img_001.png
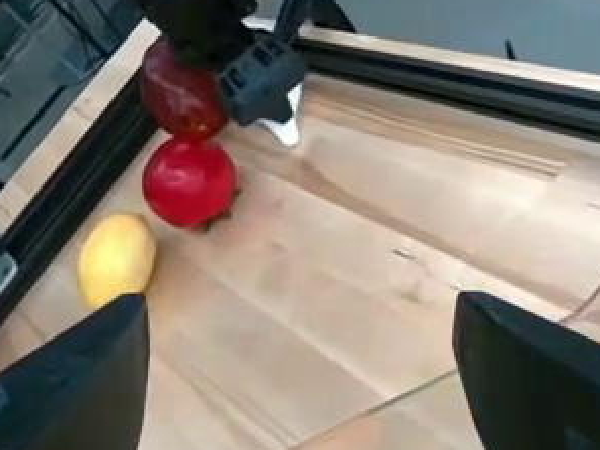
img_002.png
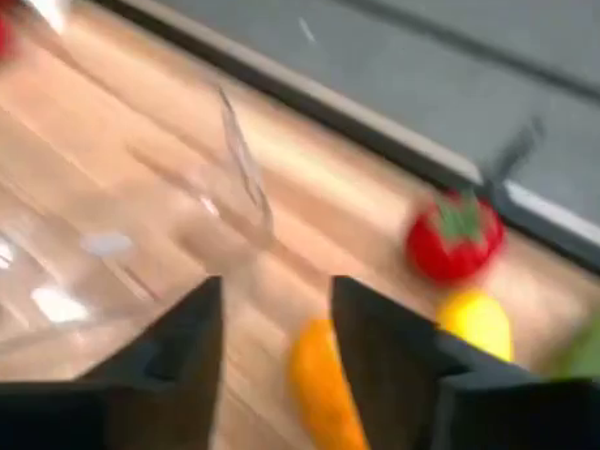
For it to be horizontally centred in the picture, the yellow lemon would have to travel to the left.
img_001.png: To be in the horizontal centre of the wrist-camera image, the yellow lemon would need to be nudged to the right.
